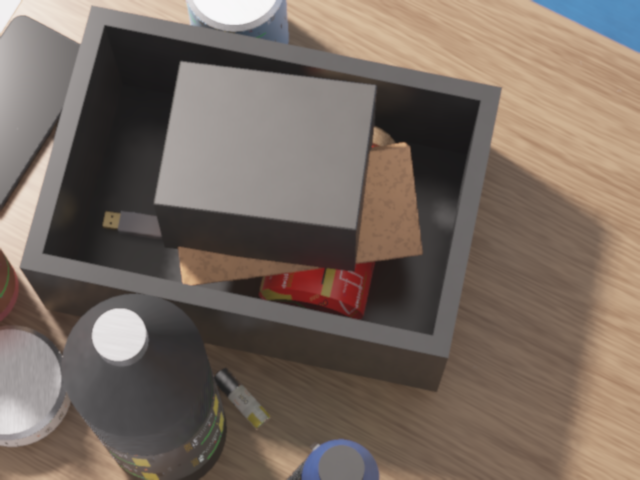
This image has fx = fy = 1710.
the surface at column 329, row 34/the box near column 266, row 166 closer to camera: box near column 266, row 166
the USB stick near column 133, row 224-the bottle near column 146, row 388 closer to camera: bottle
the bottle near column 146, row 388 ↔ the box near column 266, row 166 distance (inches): 8.2
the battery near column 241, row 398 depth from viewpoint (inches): 49.5
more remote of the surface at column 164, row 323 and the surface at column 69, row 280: surface at column 69, row 280
